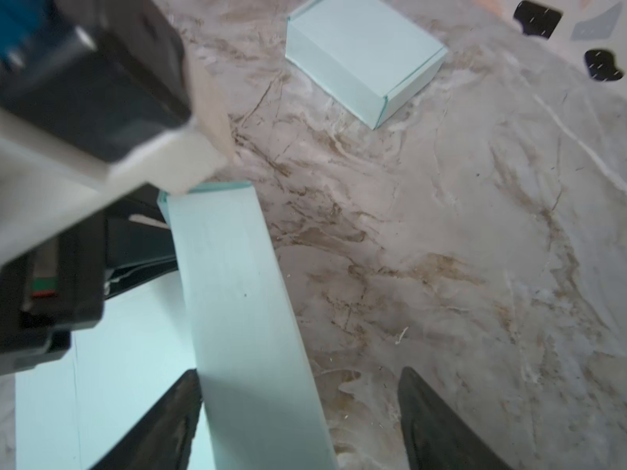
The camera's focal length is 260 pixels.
What lateral offset separates the box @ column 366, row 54 from the gripper's fingertips? A rough figure will do. Don't use digits.
Right by seventy-six millimetres
Tool tip moves 400 millimetres along its heading. Still short of the box afterwards? Return a boolean.
False
